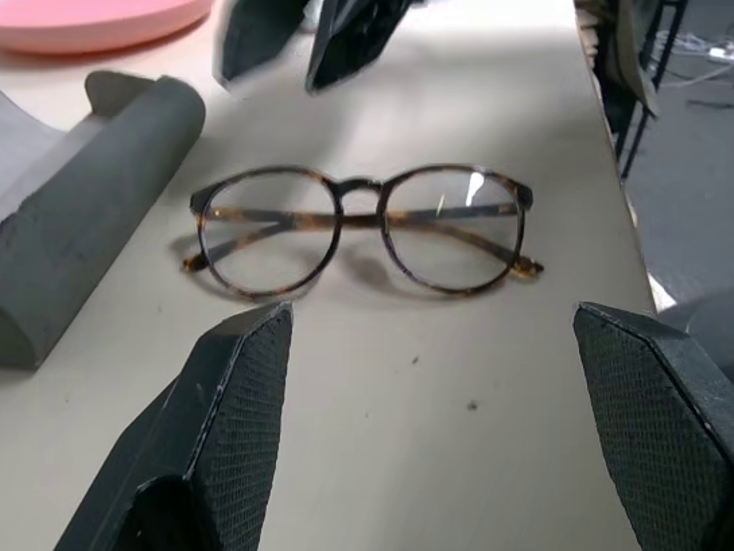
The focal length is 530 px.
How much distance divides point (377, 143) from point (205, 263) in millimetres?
112

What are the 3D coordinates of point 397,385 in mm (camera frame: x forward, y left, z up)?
(164, -10, -34)

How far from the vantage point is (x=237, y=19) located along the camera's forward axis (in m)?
0.21

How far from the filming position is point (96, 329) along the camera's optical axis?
0.19 meters

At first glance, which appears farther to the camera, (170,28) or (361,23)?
(170,28)

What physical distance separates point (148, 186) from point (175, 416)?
186 mm

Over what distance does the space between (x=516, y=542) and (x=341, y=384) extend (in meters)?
0.07

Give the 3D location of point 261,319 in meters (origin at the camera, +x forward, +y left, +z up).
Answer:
(0.091, 0.018, -0.008)

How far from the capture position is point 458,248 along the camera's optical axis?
21.1 centimetres

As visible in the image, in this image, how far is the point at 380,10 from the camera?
6.91 inches

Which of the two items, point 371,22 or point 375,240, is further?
point 375,240

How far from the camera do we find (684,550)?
6.4cm

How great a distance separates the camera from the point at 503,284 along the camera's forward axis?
0.20m

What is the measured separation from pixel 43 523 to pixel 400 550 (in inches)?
3.53

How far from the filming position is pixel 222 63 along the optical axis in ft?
0.69

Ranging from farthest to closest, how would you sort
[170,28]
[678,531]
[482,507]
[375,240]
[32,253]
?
[170,28], [375,240], [32,253], [482,507], [678,531]

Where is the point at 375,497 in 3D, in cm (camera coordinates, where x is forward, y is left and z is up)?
(13.8, -0.2, -5.7)

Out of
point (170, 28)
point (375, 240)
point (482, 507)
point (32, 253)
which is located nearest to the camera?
point (482, 507)

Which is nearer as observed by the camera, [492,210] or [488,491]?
[488,491]

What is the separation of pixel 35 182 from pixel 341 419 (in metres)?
0.19

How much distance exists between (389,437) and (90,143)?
15.5 cm

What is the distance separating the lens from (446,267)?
20.4cm

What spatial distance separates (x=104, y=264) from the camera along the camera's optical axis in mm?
200
